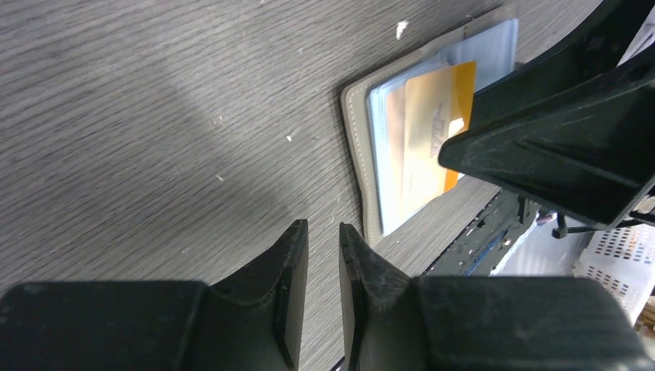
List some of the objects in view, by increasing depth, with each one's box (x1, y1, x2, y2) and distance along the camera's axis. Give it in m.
- light blue paper: [367, 19, 518, 236]; 0.221 m
- white plastic basket: [574, 225, 655, 324]; 0.624 m

